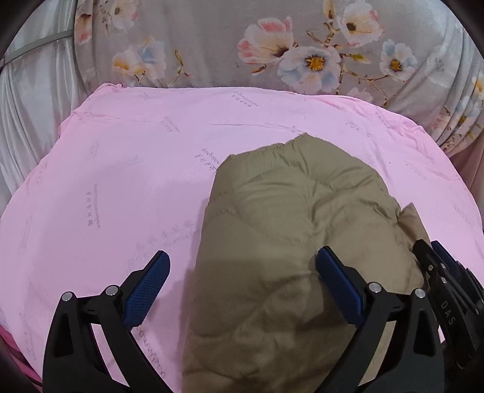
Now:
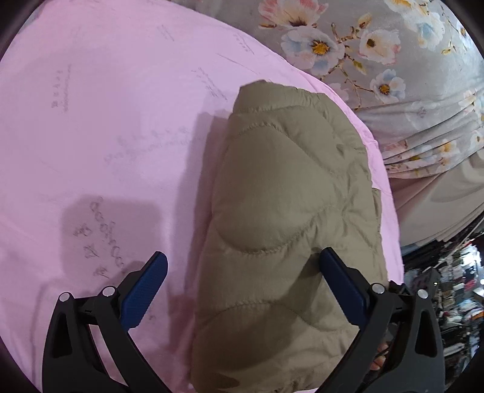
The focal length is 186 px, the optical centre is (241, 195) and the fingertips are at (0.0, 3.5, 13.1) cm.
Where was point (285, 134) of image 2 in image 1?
[235, 218]
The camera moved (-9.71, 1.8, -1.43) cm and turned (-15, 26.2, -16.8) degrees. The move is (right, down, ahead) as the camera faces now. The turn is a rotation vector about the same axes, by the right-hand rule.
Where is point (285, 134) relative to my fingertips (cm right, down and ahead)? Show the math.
In image 1: (235, 218)
Lens distortion: small
Corrected for the turn = (235, 218) rotated by (15, -26.2, 16.8) degrees = (143, 152)
Parallax in x = 143 − 285 = -142 px
Pixels from centre = 143 − 241 = -98 px
Depth = (focal length × move right − pixels from centre × move ahead) / parallax = (186 × (-9.71) − (-98) × (-1.43)) / (-142) = (-1806.06 − 140.14) / (-142) = -1946.2 / (-142) = 13.7 cm
Right of the camera ≈ 3.4 cm
Down from the camera ≈ -4.8 cm
Offset = (right, down, depth) − fingertips = (3.4, -4.8, 13.7) − (0.0, 3.5, 13.1) = (3.4, -8.3, 0.6) cm
Between the fingers? no
